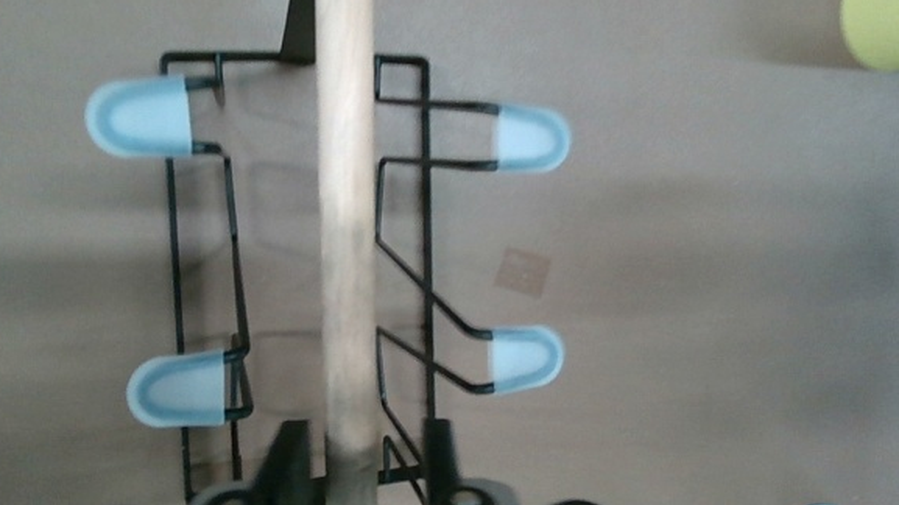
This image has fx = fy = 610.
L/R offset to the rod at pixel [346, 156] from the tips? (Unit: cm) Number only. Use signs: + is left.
0.4
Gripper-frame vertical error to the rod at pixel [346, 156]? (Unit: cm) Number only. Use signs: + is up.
8.0
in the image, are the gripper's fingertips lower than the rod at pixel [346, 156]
yes
